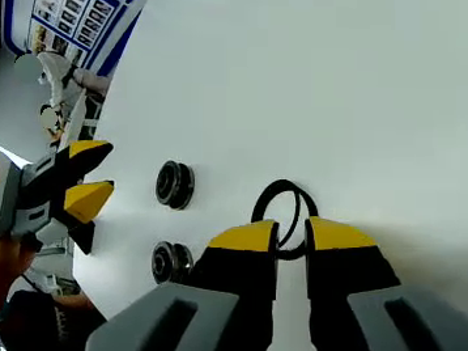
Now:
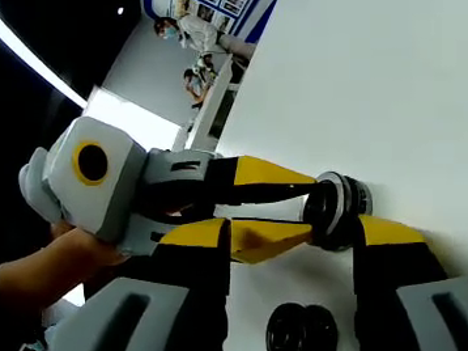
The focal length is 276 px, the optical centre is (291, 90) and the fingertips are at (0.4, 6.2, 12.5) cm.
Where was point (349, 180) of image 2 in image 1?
[182, 166]
